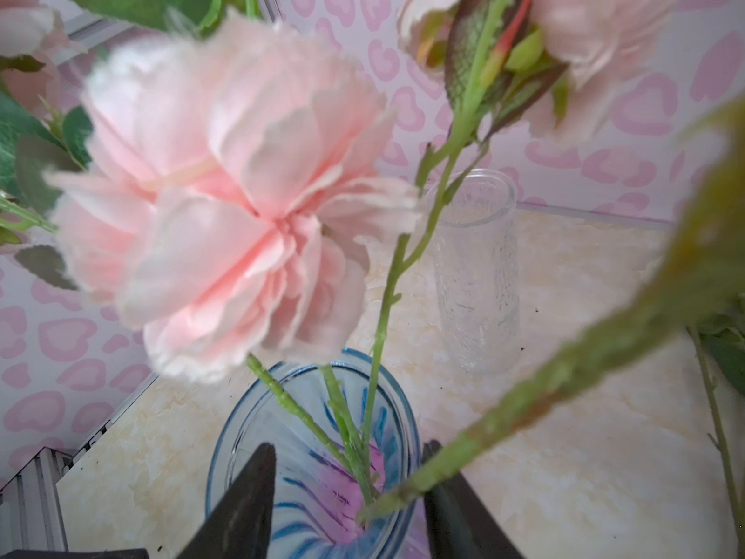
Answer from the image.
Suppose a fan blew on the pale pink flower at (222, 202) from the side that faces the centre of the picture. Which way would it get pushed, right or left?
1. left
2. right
1.
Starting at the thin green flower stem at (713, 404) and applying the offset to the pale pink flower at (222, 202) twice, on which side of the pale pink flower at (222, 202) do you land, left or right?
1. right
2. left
2.
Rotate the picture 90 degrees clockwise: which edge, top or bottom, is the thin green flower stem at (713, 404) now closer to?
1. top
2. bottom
2.
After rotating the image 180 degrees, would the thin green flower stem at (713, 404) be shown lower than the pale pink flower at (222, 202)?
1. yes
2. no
2.
